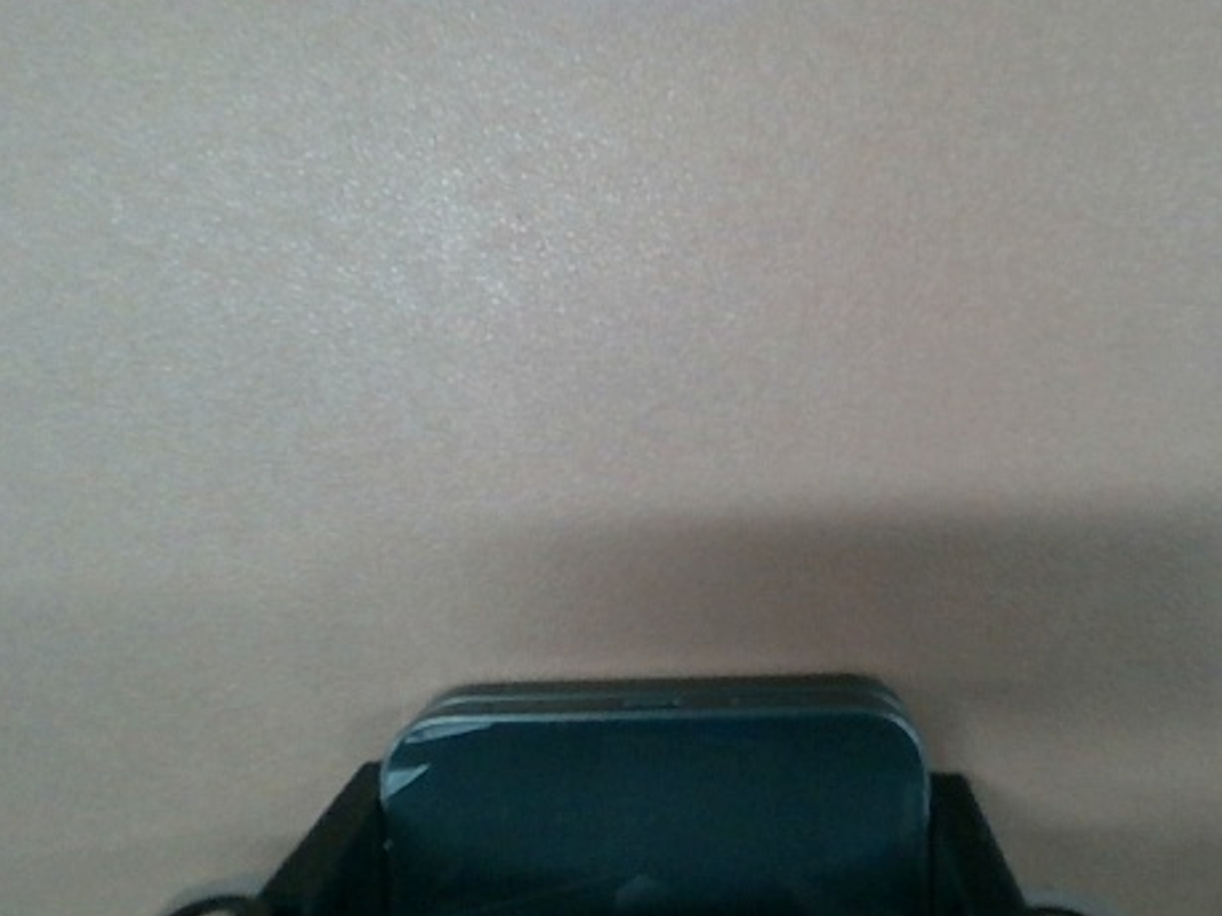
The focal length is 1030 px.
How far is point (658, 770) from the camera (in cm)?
13.2
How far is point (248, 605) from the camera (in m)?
0.148
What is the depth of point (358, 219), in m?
0.148
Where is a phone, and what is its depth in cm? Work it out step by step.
Position in the image: (656, 872)
Edges: (392, 872), (925, 872)
Size in pixels = 925 - 392 = 533 px
Actual size ≈ 6.9 cm
Distance from the camera = focal length * actual size / size in pixels = 1030 * 6.9 / 533 = 13.3 cm
